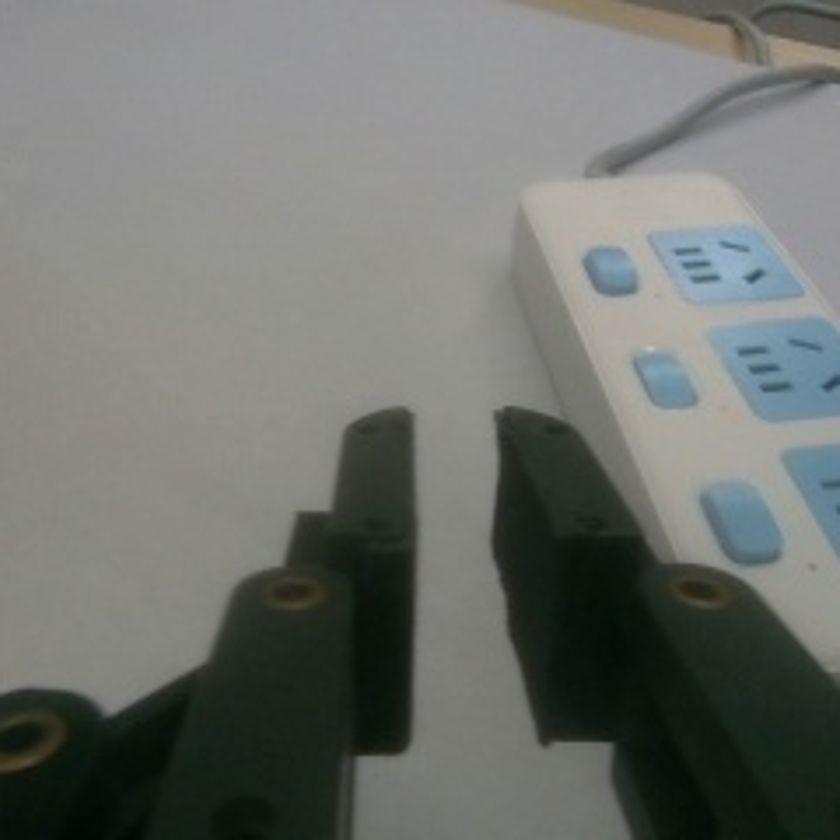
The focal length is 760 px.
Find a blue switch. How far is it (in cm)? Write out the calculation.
Position in the image: (740, 519)
Edge pixels: (722, 483), (762, 561)
Size in pixels = √((762 - 722)² + (561 - 483)²) = 88 px
Physical size ≈ 1.8 cm
Distance from the camera = focal length × physical size / size in pixels = 760 × 1.8 / 88 = 15.5 cm
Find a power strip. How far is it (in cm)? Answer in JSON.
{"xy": [782, 470], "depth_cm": 16.3}
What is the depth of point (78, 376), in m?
0.221
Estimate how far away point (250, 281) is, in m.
0.251
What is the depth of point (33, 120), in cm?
31.9
